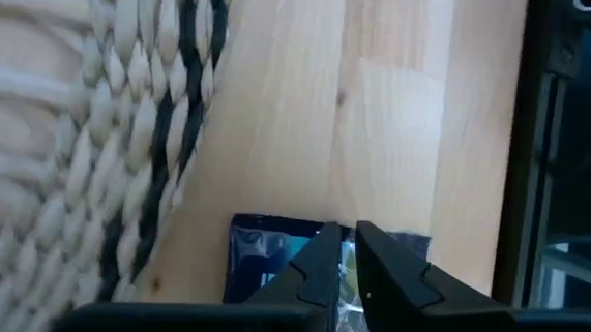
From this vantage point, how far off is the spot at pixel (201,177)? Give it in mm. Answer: Approx. 91 millimetres
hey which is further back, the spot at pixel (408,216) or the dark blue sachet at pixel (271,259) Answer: The spot at pixel (408,216)
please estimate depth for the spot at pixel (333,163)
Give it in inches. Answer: Approx. 4.3 inches
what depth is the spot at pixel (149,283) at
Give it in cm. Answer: Approx. 8.8 centimetres
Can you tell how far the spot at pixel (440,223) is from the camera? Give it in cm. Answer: Approx. 13.1 centimetres
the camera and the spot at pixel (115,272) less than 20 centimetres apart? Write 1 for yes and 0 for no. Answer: 1
